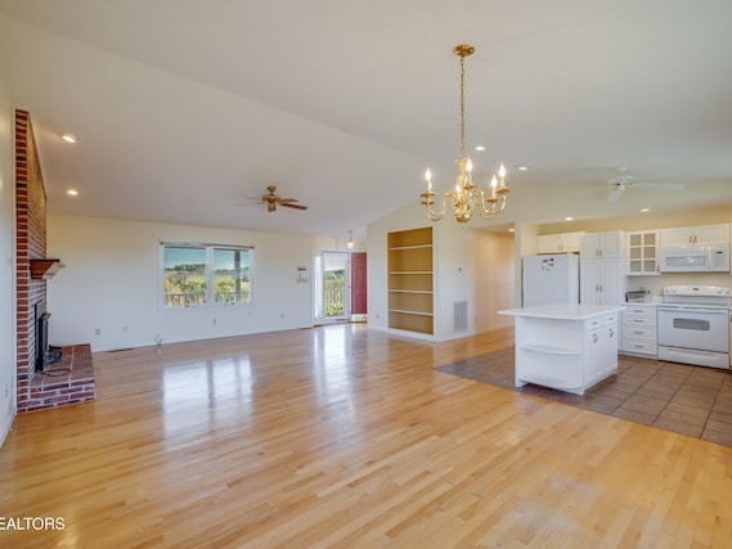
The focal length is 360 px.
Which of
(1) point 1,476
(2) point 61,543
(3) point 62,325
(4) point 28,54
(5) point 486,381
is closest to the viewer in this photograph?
(2) point 61,543

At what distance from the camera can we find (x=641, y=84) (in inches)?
107

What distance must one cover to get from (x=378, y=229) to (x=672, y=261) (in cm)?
552

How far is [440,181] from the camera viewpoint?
721cm

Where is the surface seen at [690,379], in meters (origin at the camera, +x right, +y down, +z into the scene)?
(4.17, 1.36, 4.75)

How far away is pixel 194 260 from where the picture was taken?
778 cm

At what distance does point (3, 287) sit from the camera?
9.90 feet

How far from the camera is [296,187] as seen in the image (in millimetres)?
6258

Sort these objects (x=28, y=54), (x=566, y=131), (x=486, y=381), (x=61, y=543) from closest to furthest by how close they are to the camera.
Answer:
(x=61, y=543)
(x=28, y=54)
(x=566, y=131)
(x=486, y=381)

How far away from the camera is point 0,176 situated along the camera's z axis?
2.88 metres

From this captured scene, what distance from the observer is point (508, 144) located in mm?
4220

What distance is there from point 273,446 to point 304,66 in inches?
119

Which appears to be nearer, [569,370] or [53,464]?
[53,464]

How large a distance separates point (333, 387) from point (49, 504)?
2.73 metres

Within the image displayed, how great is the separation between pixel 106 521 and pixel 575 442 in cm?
331

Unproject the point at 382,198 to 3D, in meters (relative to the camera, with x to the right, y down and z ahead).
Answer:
(0.34, -1.59, 7.59)

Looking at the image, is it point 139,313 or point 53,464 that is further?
point 139,313

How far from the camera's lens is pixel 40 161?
4.66m

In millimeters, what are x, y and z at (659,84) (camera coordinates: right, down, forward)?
(2133, -1386, 2679)

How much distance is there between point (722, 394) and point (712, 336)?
1.53 meters

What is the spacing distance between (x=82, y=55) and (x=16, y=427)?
3.33 m

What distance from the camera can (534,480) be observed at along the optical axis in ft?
8.00

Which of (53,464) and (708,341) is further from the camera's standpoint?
(708,341)
